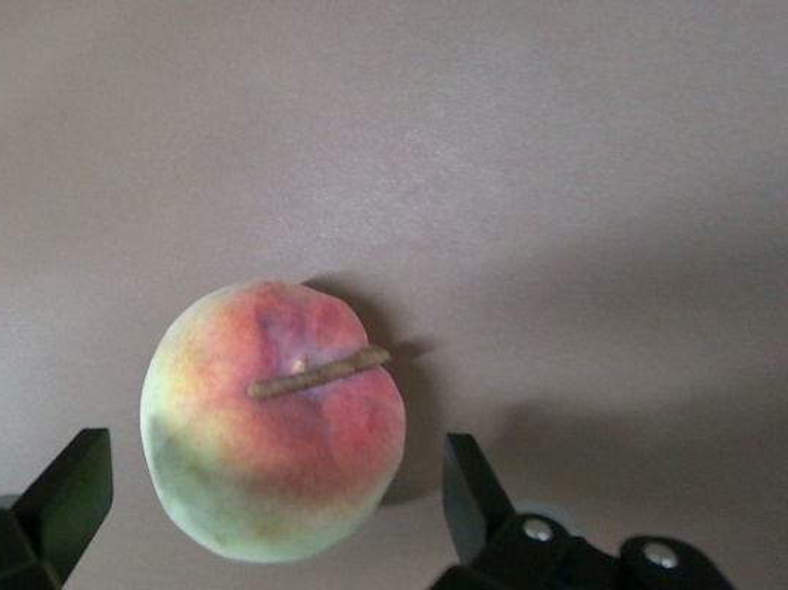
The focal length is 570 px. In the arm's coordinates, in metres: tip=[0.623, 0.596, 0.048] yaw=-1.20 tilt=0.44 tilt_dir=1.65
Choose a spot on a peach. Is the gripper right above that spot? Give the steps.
Peach: at (267, 480)
Spot straight below the gripper: (281, 446)
Error right in the image ≈ 0.006 m, after correcting for the viewing angle (in raw pixels, the point is left of the landing spot)
Error up in the image ≈ -0.002 m
Image right, in the arm's axes = (cos(yaw), sin(yaw)) = (cos(-1.20), sin(-1.20)) = (0.362, -0.932)
Image up, in the arm's axes = (-sin(yaw), cos(yaw)) = (0.932, 0.362)
Move = error right · image right + error up · image up = 0.006 · (0.362, -0.932) + (-0.002) · (0.932, 0.362) = (0.000, -0.006) m
New position = tip + move = (0.623, 0.596) + (0.000, -0.006) = (0.623, 0.590) m
Distance to move = √(0.000² + (-0.006)²) = 0.006 m
Lined up (within 0.02 m)? 0.006 < 0.02, so yes
